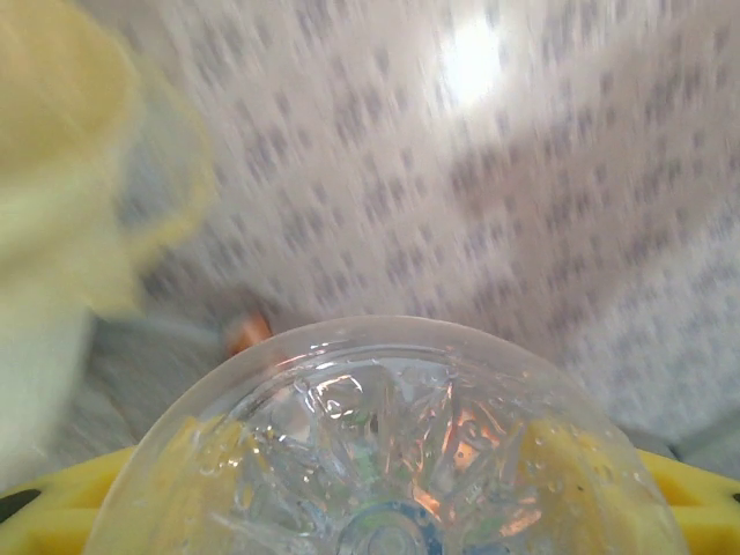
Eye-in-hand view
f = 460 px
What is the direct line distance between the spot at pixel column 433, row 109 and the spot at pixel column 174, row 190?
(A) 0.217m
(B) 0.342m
(A)
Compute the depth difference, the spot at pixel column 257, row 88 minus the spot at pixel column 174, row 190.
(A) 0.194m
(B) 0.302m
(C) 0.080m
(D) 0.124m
(C)
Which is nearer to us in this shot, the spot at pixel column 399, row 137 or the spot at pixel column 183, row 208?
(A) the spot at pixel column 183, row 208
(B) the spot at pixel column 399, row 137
(A)
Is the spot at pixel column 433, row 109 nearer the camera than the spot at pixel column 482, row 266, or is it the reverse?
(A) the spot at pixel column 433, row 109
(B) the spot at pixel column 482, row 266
(A)
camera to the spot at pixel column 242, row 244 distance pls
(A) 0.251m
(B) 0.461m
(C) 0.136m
(B)
